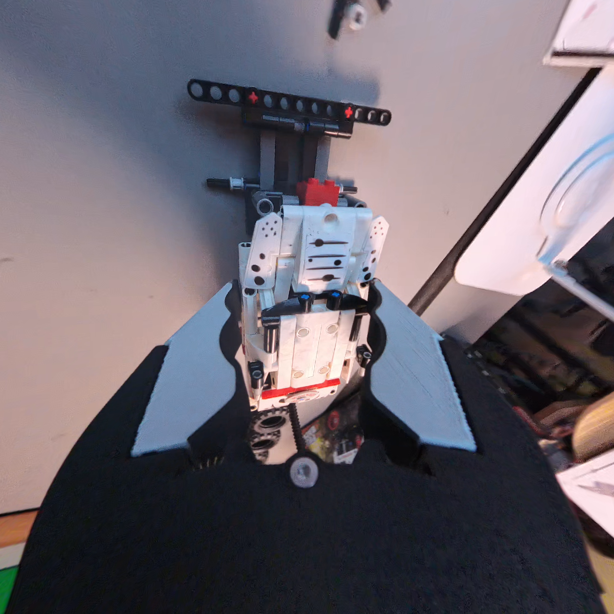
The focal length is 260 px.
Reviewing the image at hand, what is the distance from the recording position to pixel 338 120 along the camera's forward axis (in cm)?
13.7

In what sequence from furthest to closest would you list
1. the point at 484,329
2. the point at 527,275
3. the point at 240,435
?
the point at 484,329, the point at 527,275, the point at 240,435

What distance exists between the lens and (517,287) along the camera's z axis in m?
0.313

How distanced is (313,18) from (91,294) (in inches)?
7.94

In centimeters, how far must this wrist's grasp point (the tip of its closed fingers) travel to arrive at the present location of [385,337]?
7.0

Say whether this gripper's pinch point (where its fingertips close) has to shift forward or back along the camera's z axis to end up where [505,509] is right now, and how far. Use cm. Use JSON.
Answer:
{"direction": "back", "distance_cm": 10.3}

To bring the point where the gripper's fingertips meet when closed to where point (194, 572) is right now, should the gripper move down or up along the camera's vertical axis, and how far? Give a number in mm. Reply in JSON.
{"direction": "down", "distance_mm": 55}

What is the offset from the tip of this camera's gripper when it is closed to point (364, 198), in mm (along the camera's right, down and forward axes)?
(41, -64, 32)

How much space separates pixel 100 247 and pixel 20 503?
0.378m

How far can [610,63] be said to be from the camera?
0.164m

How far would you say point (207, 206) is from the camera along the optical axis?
0.159m

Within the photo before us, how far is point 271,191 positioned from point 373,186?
83mm

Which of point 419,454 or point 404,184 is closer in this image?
point 419,454

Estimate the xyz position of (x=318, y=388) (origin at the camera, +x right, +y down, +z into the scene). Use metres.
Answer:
(0.007, 0.052, 0.164)

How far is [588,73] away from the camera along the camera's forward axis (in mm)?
173

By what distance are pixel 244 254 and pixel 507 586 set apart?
0.415 ft

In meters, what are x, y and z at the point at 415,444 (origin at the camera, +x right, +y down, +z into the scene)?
(0.026, 0.033, 0.062)

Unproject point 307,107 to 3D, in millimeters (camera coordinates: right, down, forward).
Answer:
(0, -101, 131)

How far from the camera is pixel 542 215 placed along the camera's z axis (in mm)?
240

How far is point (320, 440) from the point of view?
1.209ft

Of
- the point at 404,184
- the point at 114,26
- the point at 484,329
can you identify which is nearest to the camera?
the point at 114,26

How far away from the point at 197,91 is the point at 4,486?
17.05 inches

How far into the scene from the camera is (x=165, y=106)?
125mm

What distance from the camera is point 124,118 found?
0.123 meters

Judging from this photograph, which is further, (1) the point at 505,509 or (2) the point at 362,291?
(2) the point at 362,291

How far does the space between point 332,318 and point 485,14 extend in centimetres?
18.2

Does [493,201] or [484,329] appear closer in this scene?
[493,201]
